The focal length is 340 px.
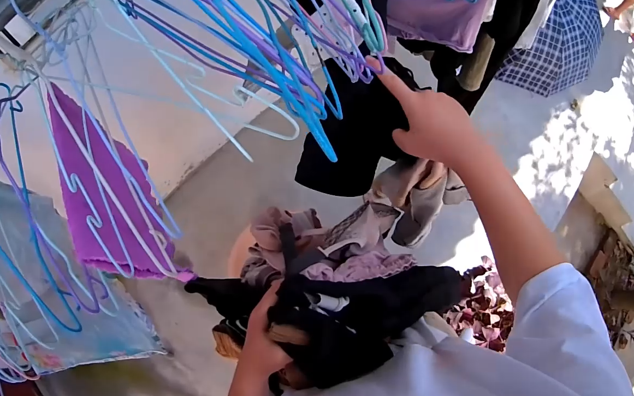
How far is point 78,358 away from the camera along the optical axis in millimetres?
348

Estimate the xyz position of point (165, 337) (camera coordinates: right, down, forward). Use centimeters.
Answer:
(-64.0, 61.3, 125.1)

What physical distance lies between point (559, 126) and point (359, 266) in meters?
1.622

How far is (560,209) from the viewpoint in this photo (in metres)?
1.343

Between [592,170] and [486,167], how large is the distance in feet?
6.665

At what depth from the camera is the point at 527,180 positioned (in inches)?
54.20

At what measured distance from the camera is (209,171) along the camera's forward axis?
1.420m

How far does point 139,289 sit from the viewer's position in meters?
1.310

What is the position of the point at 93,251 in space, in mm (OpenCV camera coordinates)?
(-230, 60, 289)

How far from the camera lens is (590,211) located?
169.8 cm

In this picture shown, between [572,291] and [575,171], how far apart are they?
1.543 metres

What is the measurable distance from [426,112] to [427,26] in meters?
0.282

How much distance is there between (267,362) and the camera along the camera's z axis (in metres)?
0.342

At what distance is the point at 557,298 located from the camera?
279 millimetres

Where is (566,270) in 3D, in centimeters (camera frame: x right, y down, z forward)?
(28.1, 8.7, 29.5)

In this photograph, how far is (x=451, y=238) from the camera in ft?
4.355
